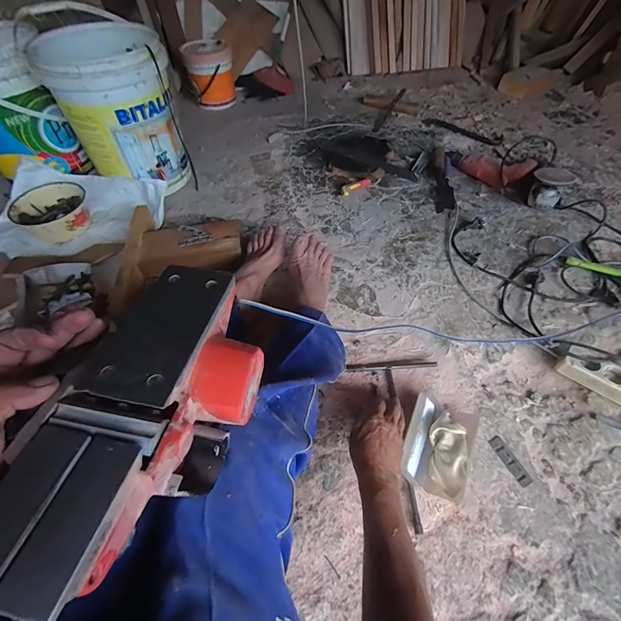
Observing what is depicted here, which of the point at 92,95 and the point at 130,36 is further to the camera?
the point at 130,36

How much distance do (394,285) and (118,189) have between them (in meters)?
0.817

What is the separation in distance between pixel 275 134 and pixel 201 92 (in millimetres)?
371

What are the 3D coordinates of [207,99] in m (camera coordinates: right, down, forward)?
(-0.424, -0.870, 1.370)

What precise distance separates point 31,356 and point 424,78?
74.40 inches

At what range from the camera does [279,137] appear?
1.257 meters

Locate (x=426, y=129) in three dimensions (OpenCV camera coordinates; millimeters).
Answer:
(449, -698, 1285)

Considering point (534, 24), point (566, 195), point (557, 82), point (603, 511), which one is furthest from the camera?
point (534, 24)

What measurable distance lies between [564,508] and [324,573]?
39.8cm

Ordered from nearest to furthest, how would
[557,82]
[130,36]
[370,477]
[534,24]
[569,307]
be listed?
[370,477], [569,307], [130,36], [557,82], [534,24]

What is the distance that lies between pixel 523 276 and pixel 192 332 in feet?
2.724

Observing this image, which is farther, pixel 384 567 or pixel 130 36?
pixel 130 36

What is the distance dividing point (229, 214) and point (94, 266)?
15.02 inches

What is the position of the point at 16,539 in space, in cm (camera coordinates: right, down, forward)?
(-16.7, 13.0, 18.9)

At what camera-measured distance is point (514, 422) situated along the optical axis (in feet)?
2.036

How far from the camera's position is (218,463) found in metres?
0.295

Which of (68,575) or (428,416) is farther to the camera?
(428,416)

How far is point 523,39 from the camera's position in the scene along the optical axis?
1.706 meters

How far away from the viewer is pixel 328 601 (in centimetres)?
47.8

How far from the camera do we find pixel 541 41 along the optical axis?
1.661 metres

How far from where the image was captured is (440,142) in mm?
1223

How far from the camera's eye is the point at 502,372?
681 mm

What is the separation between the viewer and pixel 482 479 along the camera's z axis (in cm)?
56.7
